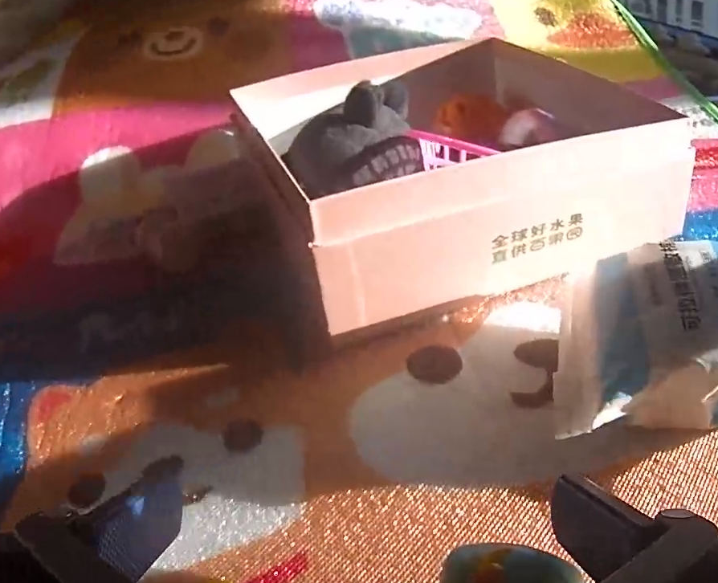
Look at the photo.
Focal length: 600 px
Query: Quick one: depth of the spot at (x=315, y=298)? Measure in inches. No need to be exact.
Result: 9 inches
Query: Quick one: depth of the blue-and-white packet near (x=683, y=341)? Measure in inches. No need to be exact.
Result: 7 inches
Query: Quick one: depth of the pink cardboard box near (x=490, y=237)? Measure in inches. No need to be exact.
Result: 10 inches
Query: Quick one: depth of the spot at (x=609, y=30)? Measure in inches. No need to be exact.
Result: 20 inches
